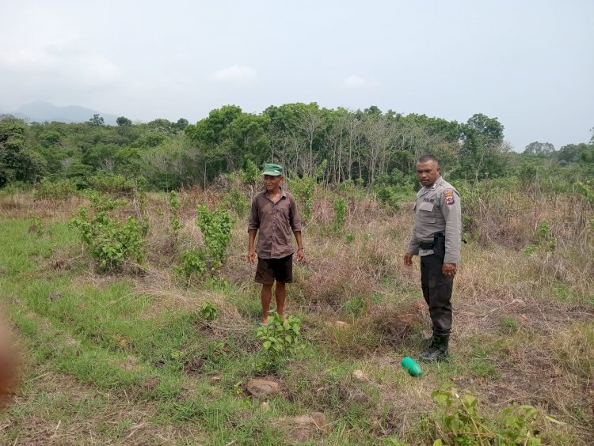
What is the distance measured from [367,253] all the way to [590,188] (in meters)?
4.13

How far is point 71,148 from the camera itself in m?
31.7

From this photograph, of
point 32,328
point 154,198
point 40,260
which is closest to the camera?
point 32,328

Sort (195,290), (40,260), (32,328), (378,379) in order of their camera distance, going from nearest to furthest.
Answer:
(378,379) → (32,328) → (195,290) → (40,260)

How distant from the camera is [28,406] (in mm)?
2816

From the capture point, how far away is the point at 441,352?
356 cm

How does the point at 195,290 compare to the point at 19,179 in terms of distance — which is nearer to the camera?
the point at 195,290

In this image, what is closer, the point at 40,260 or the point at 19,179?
the point at 40,260

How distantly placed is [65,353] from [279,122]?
2389 cm

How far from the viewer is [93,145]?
1356 inches

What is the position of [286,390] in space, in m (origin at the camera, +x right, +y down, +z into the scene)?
(-0.08, 1.25, 3.06)

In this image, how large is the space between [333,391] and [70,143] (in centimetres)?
3600

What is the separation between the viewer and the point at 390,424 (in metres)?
2.63

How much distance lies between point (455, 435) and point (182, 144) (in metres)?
24.5

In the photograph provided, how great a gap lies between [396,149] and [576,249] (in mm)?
22574

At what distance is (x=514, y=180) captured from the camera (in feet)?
33.8

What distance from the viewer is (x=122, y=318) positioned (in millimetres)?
4273

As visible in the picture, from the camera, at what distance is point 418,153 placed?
88.7ft

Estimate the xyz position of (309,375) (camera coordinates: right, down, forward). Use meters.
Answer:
(0.09, 1.17, 3.16)

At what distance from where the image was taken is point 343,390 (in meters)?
2.94

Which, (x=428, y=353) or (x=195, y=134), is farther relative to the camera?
(x=195, y=134)

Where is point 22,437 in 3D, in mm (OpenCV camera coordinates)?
(-1691, 1325, 2537)

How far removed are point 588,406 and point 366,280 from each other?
2657mm
